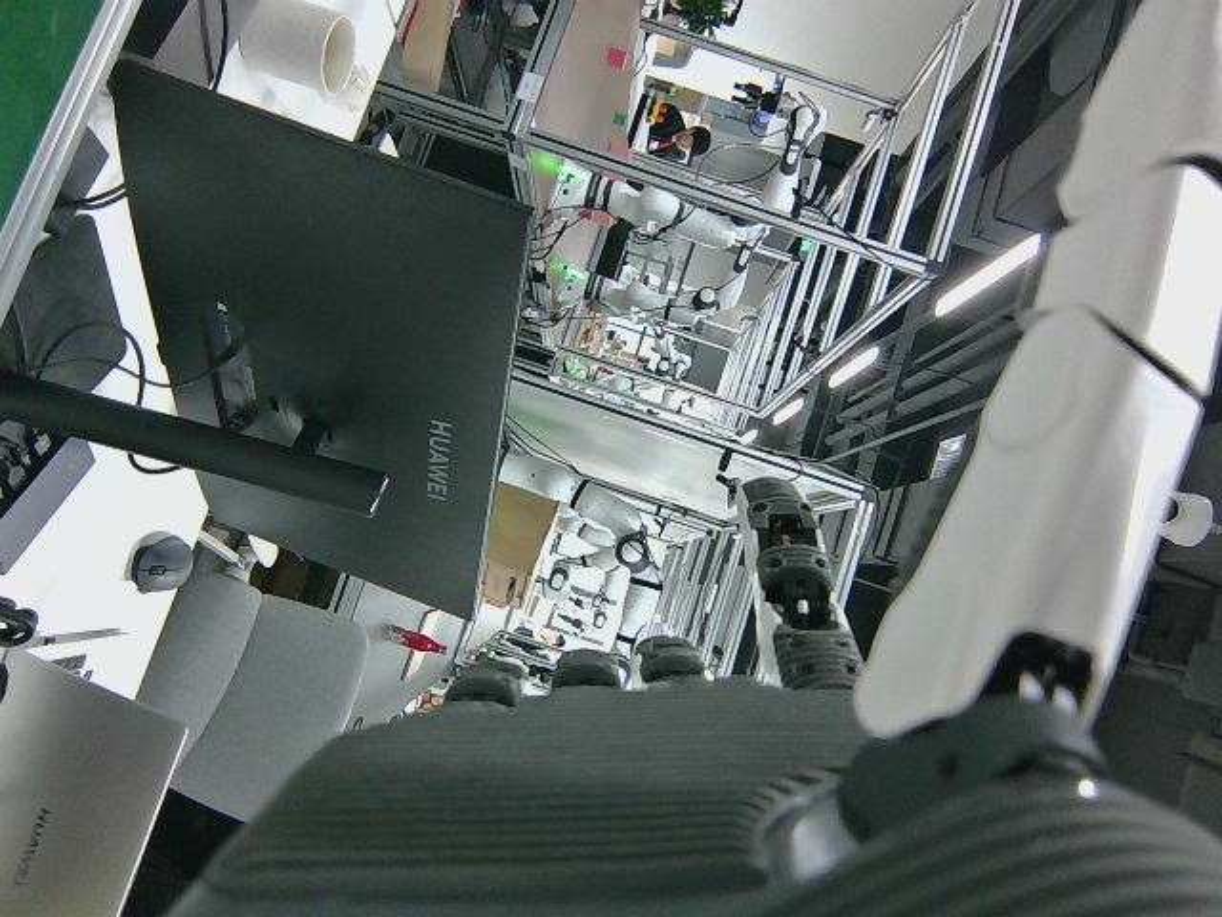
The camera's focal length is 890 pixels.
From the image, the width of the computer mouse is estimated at 0.072 m.
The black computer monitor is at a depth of 0.678 m.
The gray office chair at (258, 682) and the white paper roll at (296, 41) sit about 1.334 m from each other.
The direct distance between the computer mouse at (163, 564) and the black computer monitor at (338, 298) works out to 0.585 m.
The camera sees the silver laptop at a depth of 0.821 m.
